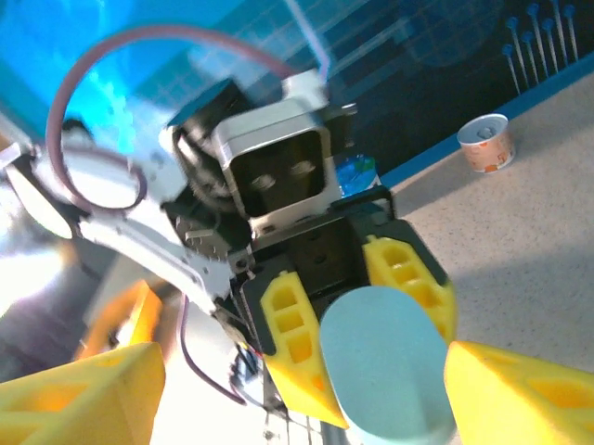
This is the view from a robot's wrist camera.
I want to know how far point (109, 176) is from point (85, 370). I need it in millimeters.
~319 millimeters

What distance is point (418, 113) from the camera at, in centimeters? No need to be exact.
~71 centimeters

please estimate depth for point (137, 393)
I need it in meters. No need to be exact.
~0.08 meters

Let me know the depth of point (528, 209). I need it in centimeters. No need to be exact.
~49 centimeters

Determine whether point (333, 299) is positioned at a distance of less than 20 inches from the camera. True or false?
True

